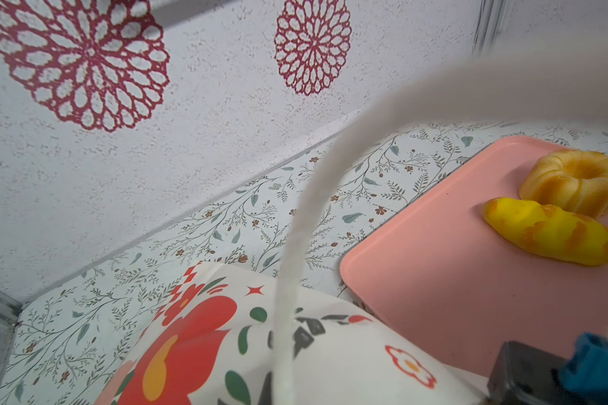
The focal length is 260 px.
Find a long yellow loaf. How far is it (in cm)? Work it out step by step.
Pixel: (552, 232)
Endpoints: (550, 257), (560, 208)
Apparent size = sqrt((560 - 550)^2 + (257 - 208)^2) = 50 px
Real size ≈ 5.2 cm
Depth = focal length * real size / apparent size = 260 * 5.2 / 50 = 27.0 cm
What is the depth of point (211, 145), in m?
0.529
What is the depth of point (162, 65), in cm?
42.6
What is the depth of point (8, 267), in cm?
48.5
